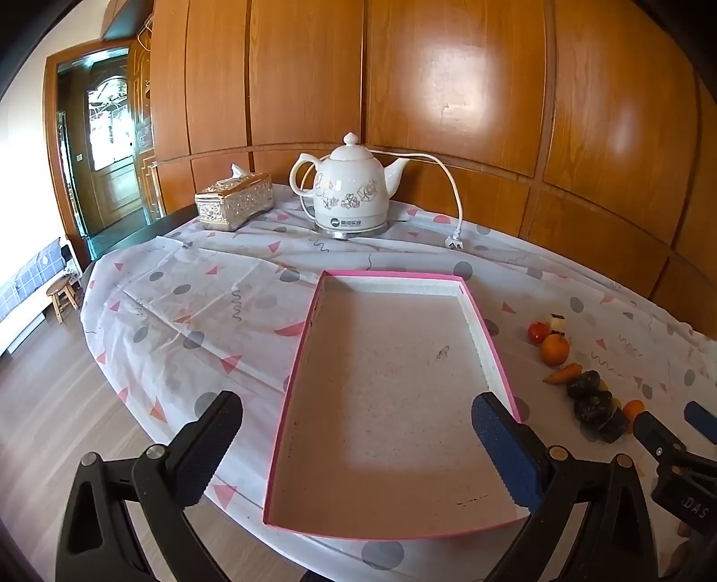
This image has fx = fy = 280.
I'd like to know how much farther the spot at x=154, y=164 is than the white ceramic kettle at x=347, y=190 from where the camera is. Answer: 51.8 centimeters
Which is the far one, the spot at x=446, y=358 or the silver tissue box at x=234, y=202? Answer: the silver tissue box at x=234, y=202
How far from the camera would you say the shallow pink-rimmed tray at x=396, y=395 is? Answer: 24.3 centimeters
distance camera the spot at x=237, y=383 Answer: 25.0 centimeters
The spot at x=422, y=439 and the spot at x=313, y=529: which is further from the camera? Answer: the spot at x=422, y=439
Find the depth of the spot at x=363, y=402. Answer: 23.7 centimeters
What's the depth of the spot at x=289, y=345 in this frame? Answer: 29.4 centimeters
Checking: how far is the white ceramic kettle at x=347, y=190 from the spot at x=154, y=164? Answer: 125.6 centimeters
